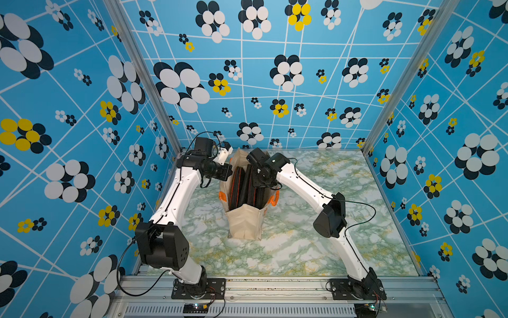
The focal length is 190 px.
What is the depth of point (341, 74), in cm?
91.0
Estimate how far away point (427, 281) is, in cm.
79.6
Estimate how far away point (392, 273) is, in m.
0.790
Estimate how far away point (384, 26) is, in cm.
76.6
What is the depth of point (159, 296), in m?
0.737
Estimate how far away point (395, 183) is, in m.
0.998
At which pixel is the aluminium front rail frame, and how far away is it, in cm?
(150, 296), 73.7 cm
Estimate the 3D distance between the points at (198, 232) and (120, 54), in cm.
79.4
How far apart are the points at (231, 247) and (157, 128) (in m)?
0.721
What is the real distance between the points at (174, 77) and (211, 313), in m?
0.999
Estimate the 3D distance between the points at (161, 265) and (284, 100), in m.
0.877
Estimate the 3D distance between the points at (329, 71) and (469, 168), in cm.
63.3
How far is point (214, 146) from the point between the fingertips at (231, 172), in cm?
18.3
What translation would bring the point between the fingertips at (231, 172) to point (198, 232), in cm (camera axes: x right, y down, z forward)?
-16.4, 27.6, 6.5
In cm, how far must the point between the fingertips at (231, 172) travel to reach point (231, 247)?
33.0
